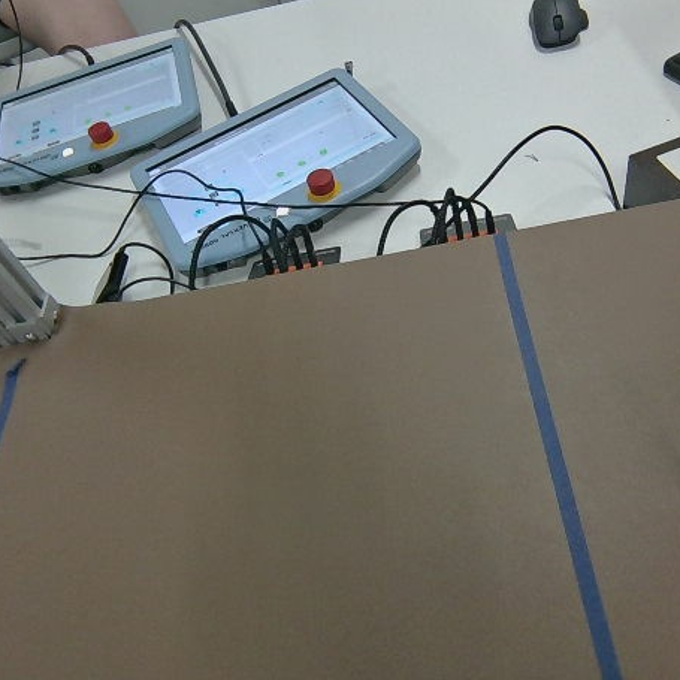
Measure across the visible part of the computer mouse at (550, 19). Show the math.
True span: about 6.5 cm
Edges: (531, 26), (582, 9)
Span in the image = sqrt((582 - 531)^2 + (26 - 9)^2) = 54 px
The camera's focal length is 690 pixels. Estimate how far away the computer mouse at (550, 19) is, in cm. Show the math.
Depth = focal length * true span / span in the image = 690 * 6.5 / 54 = 83.1 cm
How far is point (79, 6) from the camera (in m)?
1.183
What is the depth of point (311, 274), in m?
0.561
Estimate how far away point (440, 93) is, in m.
0.861
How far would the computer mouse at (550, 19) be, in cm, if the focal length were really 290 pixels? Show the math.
Depth = focal length * true span / span in the image = 290 * 6.5 / 54 = 34.9 cm
